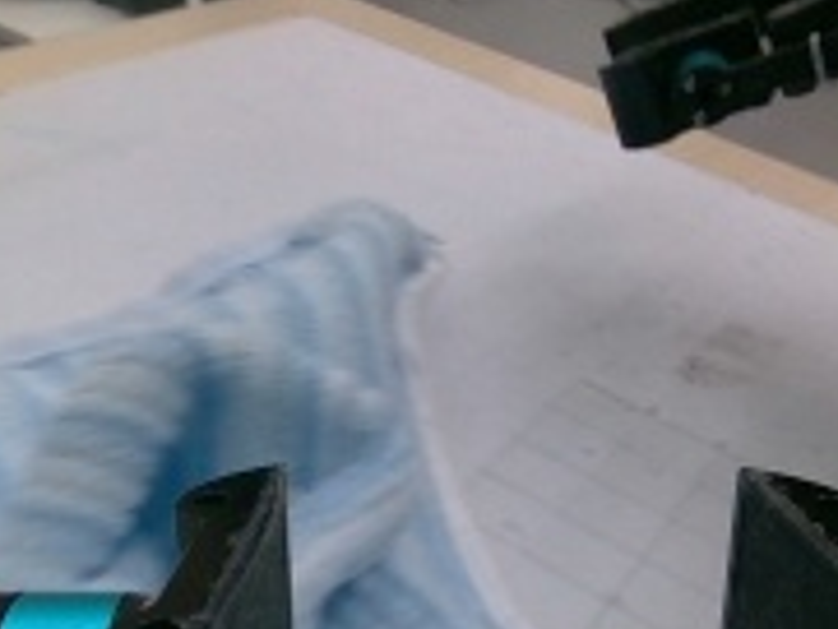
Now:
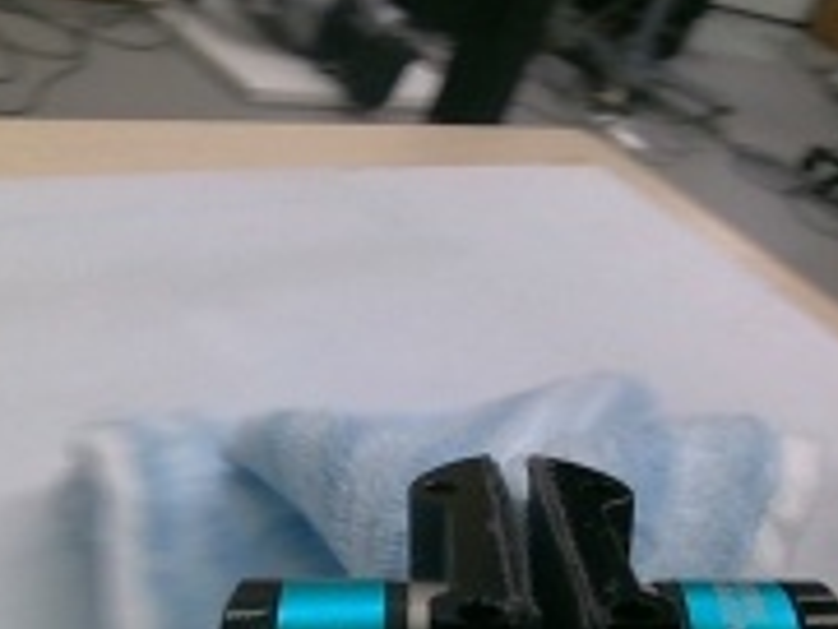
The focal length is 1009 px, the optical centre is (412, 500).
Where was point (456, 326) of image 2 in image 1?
[126, 226]
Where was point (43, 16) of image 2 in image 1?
out of view
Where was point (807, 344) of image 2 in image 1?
[543, 139]
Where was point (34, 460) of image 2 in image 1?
out of view
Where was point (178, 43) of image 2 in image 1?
out of view
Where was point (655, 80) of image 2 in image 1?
out of view
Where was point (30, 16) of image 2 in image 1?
out of view
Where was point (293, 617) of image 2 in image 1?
on the gripper
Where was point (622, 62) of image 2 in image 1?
out of view
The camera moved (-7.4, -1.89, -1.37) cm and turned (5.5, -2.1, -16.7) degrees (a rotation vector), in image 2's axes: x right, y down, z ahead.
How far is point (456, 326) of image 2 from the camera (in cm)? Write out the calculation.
Same point in image 1: (126, 226)
Lens distortion: small
Corrected for the turn = (126, 226) rotated by (-5.5, 2.1, 16.7) degrees = (245, 266)
Shift in x = 245 − 456 = -211 px
Pixels from centre = 245 − 412 = -167 px
Depth = (focal length × move right − pixels from centre × move ahead) / shift = (1009 × (-7.4) − (-167) × (-1.37)) / (-211) = (-7466.6 − 228.79) / (-211) = -7695.39 / (-211) = 36.5 cm
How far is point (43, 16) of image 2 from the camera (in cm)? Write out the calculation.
Same point in image 1: out of view, so can't triangulate
Estimated depth ≈ 209.1 cm
